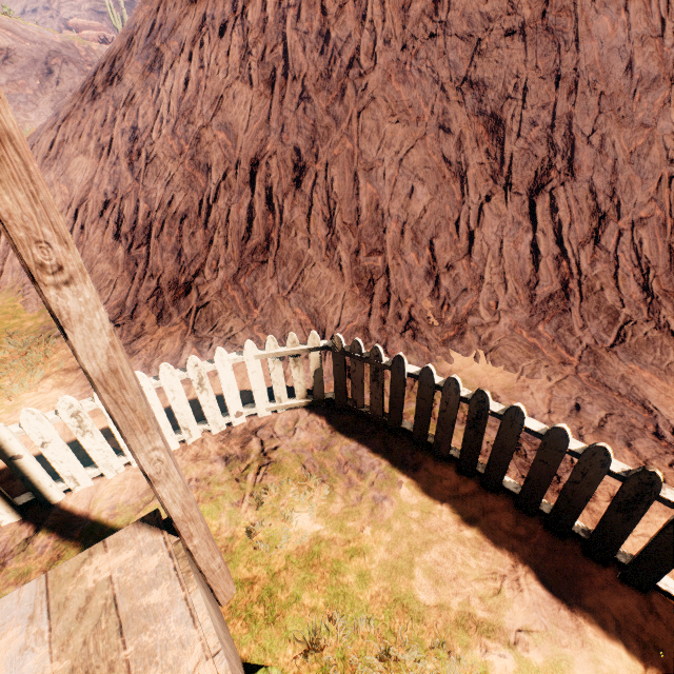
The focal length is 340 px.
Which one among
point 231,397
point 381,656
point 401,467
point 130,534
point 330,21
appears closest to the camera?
point 130,534

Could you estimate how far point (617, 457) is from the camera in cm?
320

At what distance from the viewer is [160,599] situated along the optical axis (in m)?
1.59

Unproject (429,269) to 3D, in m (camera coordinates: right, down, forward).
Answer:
(1.32, -0.97, 4.82)

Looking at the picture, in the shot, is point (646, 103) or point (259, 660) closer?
point (259, 660)

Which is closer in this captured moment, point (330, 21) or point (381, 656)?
point (381, 656)

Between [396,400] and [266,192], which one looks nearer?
[396,400]

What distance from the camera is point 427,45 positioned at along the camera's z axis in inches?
192

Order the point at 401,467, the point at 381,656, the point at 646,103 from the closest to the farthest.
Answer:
1. the point at 381,656
2. the point at 401,467
3. the point at 646,103

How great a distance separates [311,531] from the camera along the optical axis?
2758 millimetres

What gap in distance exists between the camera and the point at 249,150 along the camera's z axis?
5.65 m

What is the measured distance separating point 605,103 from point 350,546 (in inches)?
246

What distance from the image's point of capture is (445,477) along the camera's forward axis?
10.2ft

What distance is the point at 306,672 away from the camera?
2057mm

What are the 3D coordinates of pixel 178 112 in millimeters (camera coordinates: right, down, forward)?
(-3052, -4329, 6488)

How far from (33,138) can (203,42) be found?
236 inches

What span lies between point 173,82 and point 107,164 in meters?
2.16

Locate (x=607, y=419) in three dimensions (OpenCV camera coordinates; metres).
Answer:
(2.84, 0.87, 3.54)

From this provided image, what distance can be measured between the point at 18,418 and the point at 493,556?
17.2 feet

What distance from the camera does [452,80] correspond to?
4.84 meters

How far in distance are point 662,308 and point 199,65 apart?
8632 mm

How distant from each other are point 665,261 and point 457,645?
5.13m

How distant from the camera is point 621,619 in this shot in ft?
7.22
